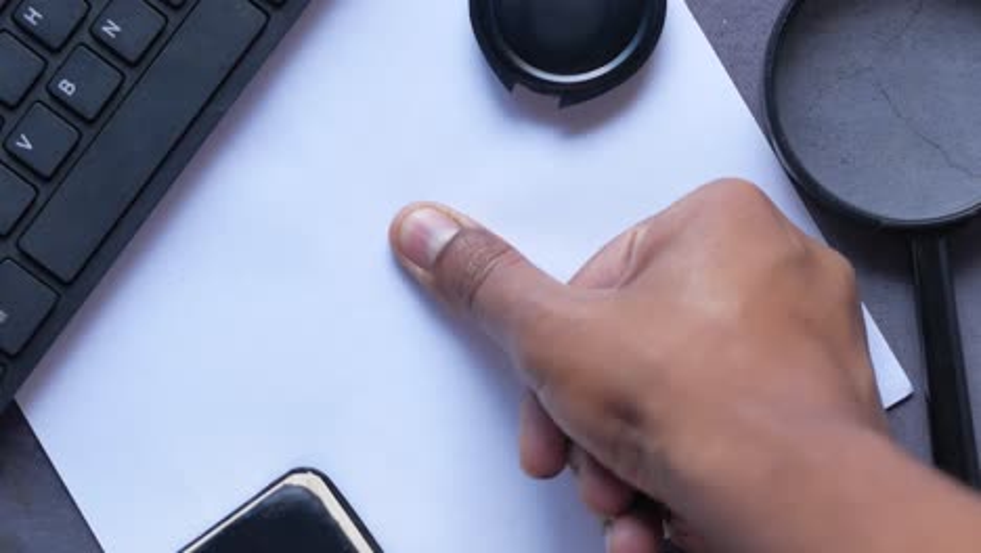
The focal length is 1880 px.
* **width (the keyboard key @ column 84, row 82):** 1.5 centimeters.
* **the keyboard key @ column 84, row 82 observed depth:** 49.5 centimeters.
